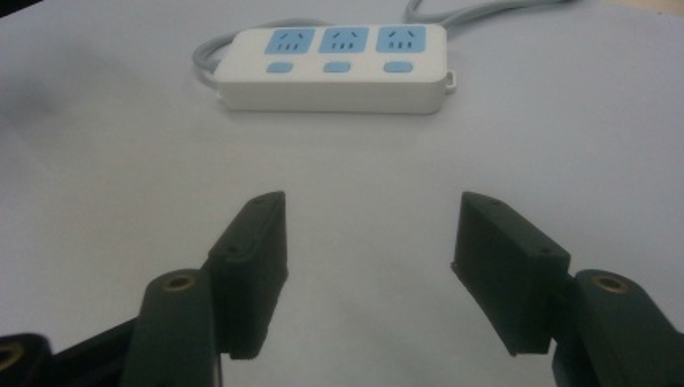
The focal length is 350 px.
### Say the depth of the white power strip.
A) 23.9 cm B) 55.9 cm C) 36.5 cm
A

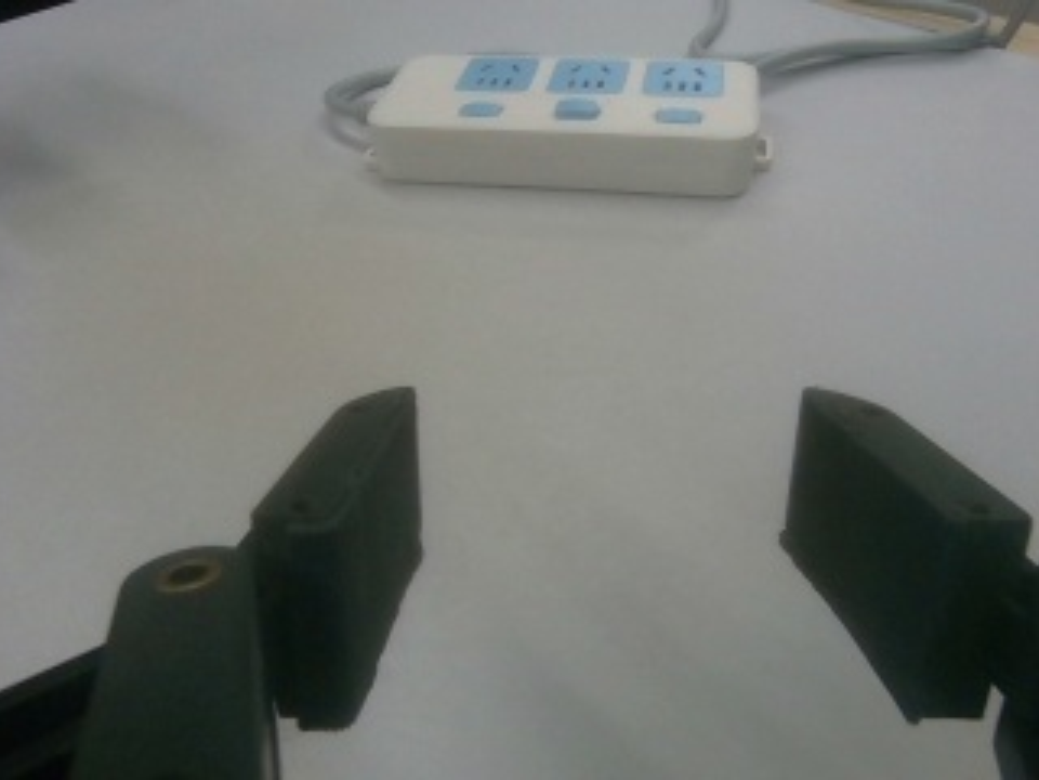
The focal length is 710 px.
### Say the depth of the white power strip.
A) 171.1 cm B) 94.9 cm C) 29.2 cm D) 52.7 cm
C

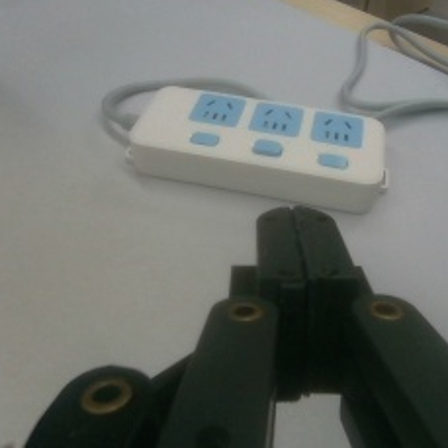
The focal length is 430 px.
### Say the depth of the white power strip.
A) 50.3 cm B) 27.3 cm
B

